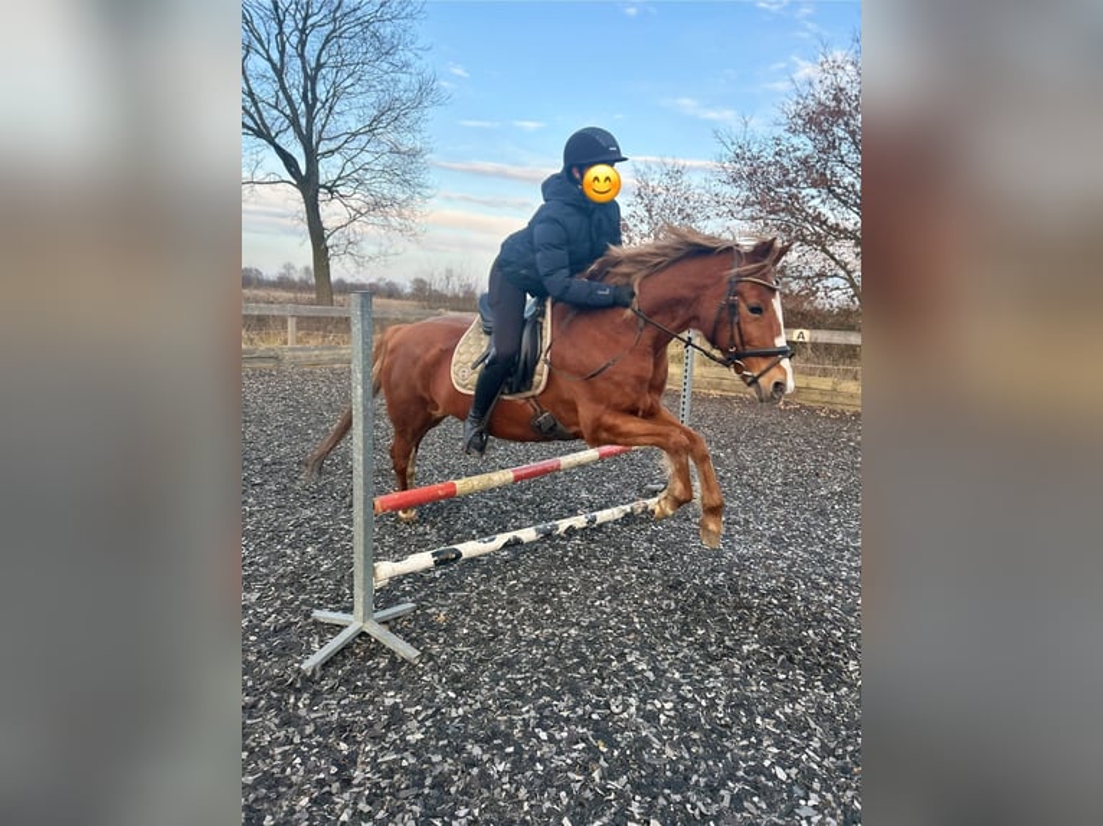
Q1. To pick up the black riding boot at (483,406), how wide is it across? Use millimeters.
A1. 99 mm

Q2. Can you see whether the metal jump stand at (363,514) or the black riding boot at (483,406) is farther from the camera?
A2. the black riding boot

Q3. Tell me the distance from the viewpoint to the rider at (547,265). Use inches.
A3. 107.5 in

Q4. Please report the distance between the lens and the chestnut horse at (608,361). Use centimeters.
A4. 279.9 cm

